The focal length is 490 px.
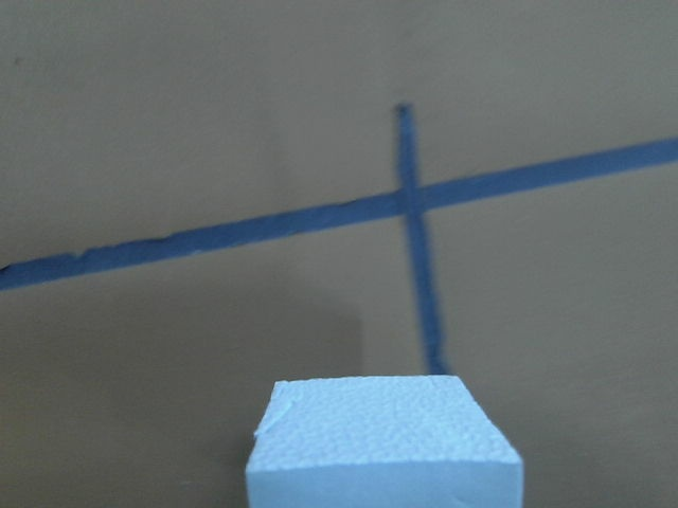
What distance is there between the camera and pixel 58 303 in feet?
0.64

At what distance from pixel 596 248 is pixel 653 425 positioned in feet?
0.26

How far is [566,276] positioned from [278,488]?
0.14m

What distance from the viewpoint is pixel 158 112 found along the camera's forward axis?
19.3 centimetres

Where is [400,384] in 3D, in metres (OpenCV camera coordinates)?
(0.021, 0.043, 0.165)

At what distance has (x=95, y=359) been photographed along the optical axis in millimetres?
195

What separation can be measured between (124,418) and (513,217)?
0.18 metres

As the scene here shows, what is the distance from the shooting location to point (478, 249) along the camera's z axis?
0.20 meters

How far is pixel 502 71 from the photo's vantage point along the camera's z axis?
0.20m

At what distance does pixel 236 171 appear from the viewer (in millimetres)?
195

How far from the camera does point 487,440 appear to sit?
13.5cm

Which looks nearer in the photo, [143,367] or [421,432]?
[421,432]

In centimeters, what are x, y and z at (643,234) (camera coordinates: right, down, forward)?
(12.5, -0.9, 20.3)

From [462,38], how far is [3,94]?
18.1 cm

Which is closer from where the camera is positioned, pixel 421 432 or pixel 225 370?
pixel 421 432

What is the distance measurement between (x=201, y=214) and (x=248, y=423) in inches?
3.38

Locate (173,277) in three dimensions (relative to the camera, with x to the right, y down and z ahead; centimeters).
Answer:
(-6.6, 0.8, 19.6)

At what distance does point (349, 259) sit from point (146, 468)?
4.58 inches

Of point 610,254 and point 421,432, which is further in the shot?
point 610,254

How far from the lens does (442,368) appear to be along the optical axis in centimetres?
20.1

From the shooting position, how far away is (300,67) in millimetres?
194
